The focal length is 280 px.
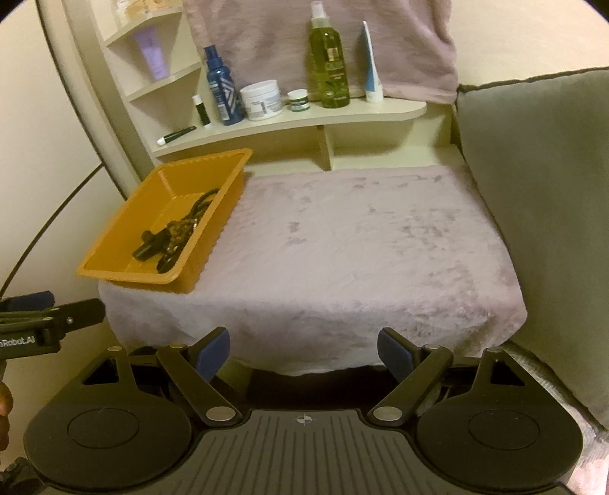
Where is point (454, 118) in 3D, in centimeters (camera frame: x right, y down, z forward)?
(27.8, -26.3, 41.8)

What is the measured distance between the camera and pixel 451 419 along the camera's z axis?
1.99 inches

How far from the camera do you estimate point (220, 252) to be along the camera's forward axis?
14.75 inches

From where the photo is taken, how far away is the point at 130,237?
1.347 feet

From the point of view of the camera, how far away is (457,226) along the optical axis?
31.9cm

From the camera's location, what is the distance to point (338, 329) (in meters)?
0.30

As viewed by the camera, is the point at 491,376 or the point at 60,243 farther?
the point at 60,243

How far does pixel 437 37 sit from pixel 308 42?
20.8 cm

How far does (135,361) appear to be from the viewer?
78mm

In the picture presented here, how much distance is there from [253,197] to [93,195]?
0.45 metres

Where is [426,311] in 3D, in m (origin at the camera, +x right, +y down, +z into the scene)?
(0.125, 0.048, 0.266)

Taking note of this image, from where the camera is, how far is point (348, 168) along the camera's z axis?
0.45 m

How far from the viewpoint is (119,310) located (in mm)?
412

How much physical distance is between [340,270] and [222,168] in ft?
0.92

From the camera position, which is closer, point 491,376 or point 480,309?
point 491,376

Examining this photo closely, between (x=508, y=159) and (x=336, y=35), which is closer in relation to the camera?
(x=508, y=159)

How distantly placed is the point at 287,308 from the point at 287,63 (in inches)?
15.37
